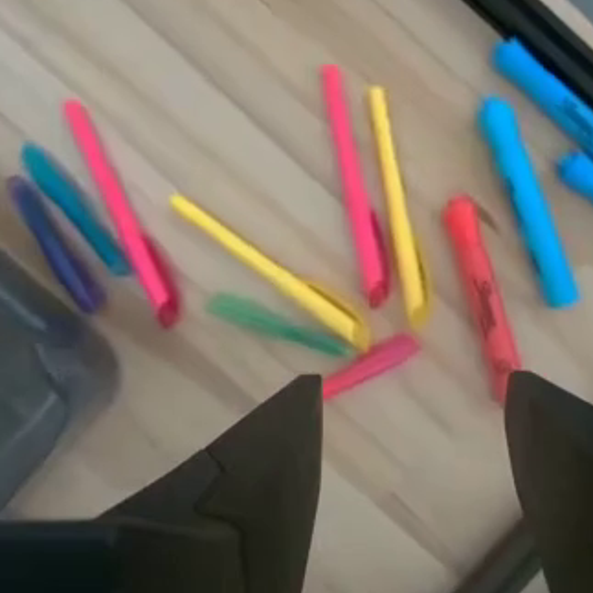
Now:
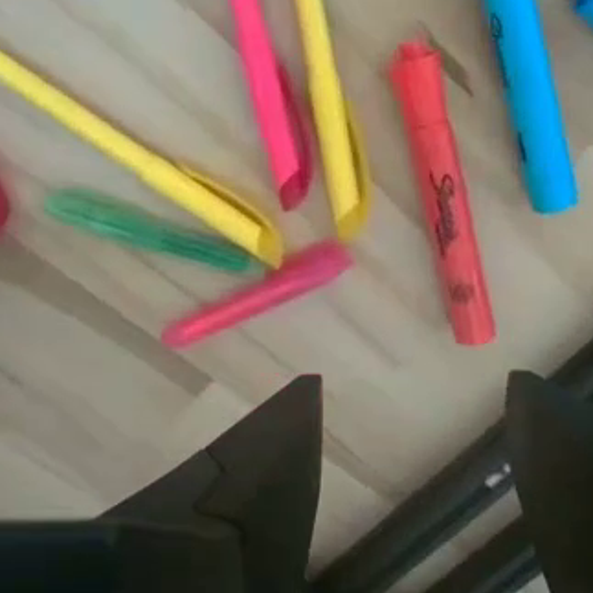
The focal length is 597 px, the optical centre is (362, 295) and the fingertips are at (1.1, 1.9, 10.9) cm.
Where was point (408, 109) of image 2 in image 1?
[455, 237]
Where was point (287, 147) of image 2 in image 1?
[374, 264]
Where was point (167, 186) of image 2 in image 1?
[292, 291]
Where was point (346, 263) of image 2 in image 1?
[415, 348]
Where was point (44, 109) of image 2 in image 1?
[216, 240]
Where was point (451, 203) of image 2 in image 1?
[490, 300]
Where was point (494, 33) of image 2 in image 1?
[509, 191]
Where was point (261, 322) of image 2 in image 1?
[352, 398]
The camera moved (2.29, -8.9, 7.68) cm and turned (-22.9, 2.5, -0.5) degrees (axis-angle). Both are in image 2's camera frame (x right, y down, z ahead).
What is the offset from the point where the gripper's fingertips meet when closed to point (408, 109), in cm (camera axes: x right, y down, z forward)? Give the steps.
Match in image 1: (455, 237)
Lens distortion: small
Corrected for the turn = (455, 237) rotated by (22.9, -2.5, 0.5) degrees = (440, -26)
Disparity in y = -26 - 109 = -135 px
Pixels from centre = -26 - 295 = -321 px
Depth = (focal length * move down - pixels from centre * move ahead) / disparity = (597 * (-8.9) - (-321) * 7.68) / (-135) = (-5313.3 - (-2465.28)) / (-135) = -2848.02 / (-135) = 21.1 cm
Right of the camera = (x - centre x) * depth / focal length = (408 - 362) * 21.1 / 597 = 1.6 cm
Down from the camera = (y - centre y) * depth / focal length = (109 - 295) * 21.1 / 597 = -6.6 cm
From the fingertips = (right, down, depth) - fingertips = (1.6, -6.6, 21.1) - (1.1, 1.9, 10.9) = (0.5, -8.5, 10.2) cm
If I closed now, would that point be between the fingertips? no
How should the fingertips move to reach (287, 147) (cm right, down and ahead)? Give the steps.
Match in image 1: (374, 264)
Lens distortion: small
Corrected for the turn = (374, 264) rotated by (22.9, -2.5, 0.5) degrees = (349, 5)
Disparity in y = 5 - 147 = -142 px
Pixels from centre = 5 - 295 = -290 px
Depth = (focal length * move down - pixels from centre * move ahead) / disparity = (597 * (-8.9) - (-290) * 7.68) / (-142) = (-5313.3 - (-2227.2)) / (-142) = -3086.1 / (-142) = 21.7 cm
Right of the camera = (x - centre x) * depth / focal length = (287 - 362) * 21.7 / 597 = -2.7 cm
Down from the camera = (y - centre y) * depth / focal length = (147 - 295) * 21.7 / 597 = -5.4 cm
From the fingertips = (right, down, depth) - fingertips = (-2.7, -5.4, 21.7) - (1.1, 1.9, 10.9) = (-3.8, -7.3, 10.8) cm
If I closed now, would that point be between the fingertips? no
